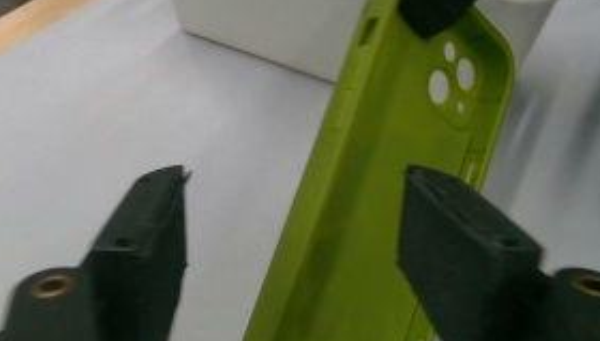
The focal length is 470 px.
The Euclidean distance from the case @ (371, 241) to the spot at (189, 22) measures 279 mm.
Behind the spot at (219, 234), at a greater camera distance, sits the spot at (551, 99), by 76 mm.
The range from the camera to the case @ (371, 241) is 175 mm.
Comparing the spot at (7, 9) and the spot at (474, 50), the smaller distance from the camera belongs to the spot at (474, 50).
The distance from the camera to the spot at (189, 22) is 379 mm.
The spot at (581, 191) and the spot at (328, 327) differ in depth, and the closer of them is the spot at (328, 327).
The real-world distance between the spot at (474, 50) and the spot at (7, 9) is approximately 1908 mm.
